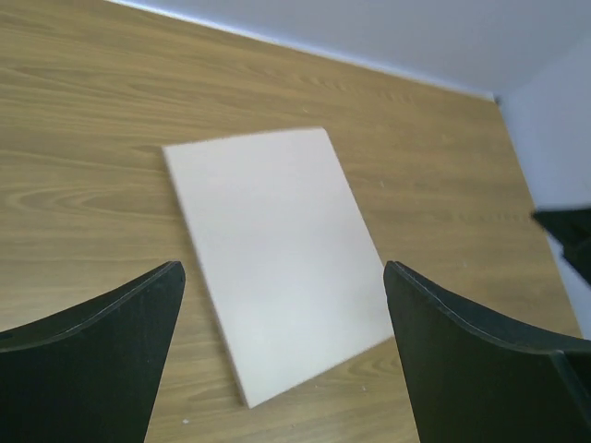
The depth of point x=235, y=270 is 0.433 meters.
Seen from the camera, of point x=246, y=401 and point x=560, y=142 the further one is point x=560, y=142.
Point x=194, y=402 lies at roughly 0.366 meters from the camera.
